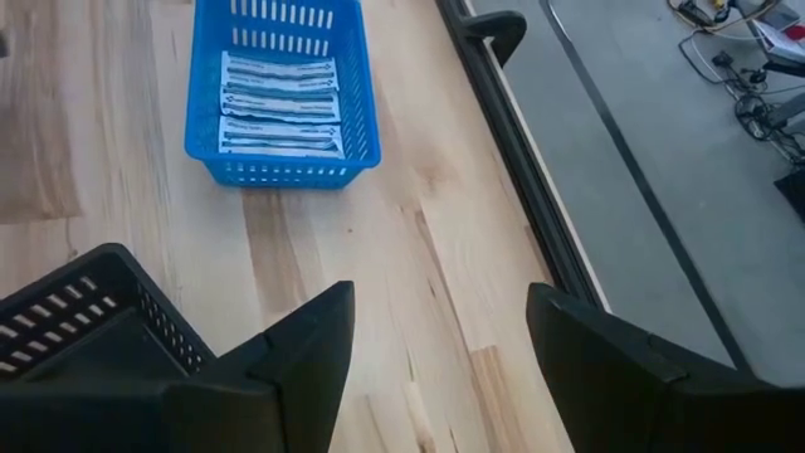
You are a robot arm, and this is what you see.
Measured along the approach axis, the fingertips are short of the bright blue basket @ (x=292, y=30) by twenty-six centimetres.
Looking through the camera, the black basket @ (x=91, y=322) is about twenty-two centimetres away.
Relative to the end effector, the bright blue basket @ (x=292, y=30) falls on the left.
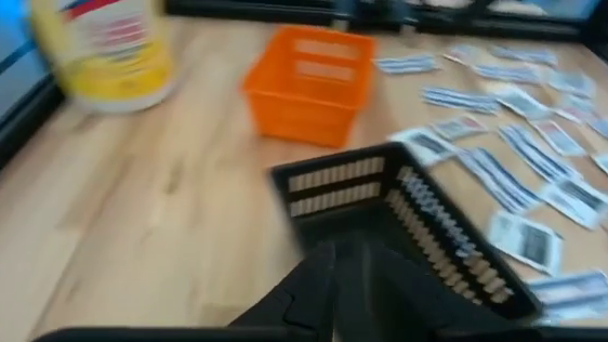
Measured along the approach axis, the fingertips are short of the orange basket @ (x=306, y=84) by thirty-five centimetres.
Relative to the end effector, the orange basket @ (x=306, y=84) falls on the left.
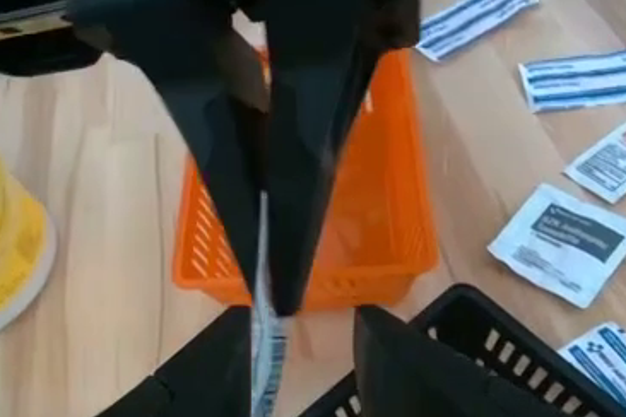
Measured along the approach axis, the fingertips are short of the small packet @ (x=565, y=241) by sixteen centimetres.
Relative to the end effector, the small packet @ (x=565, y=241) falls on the right.
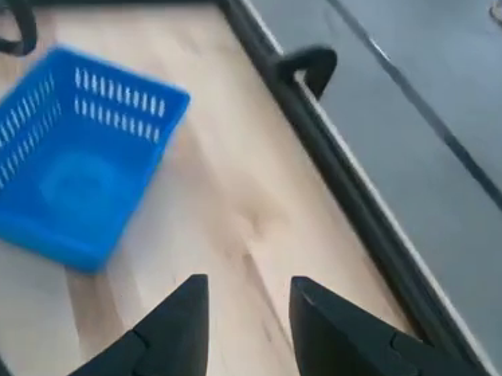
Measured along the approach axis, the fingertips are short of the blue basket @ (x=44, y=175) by twenty-two centimetres.
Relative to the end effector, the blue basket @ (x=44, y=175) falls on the left.
